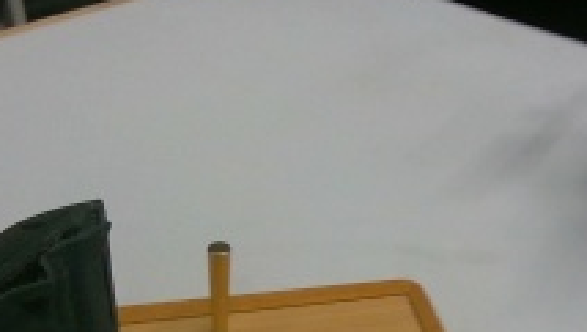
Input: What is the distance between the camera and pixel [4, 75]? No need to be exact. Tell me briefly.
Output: About 42 cm from the camera.
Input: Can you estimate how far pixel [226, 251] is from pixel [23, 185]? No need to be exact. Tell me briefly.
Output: That's roughly 17 cm.
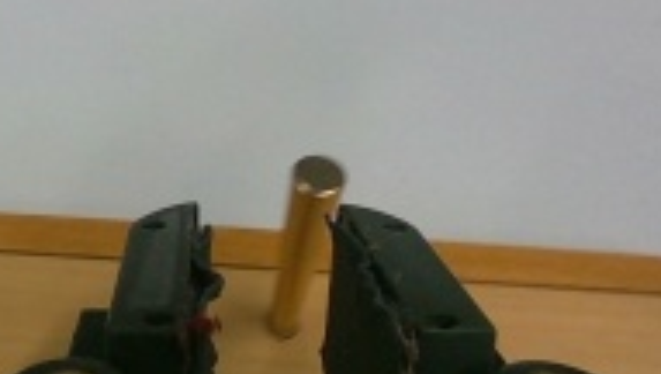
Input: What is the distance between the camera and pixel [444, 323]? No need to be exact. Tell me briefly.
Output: About 8 cm from the camera.
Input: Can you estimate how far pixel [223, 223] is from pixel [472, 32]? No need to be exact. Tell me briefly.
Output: That's roughly 10 cm.
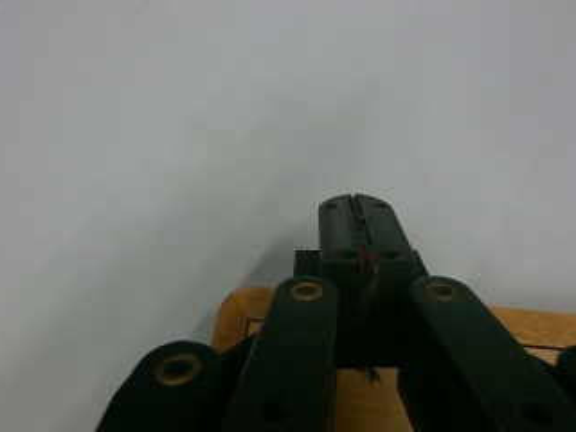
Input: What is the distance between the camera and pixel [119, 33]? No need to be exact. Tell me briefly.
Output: About 18 cm from the camera.
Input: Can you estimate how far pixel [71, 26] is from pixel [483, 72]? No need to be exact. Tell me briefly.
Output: That's roughly 18 cm.
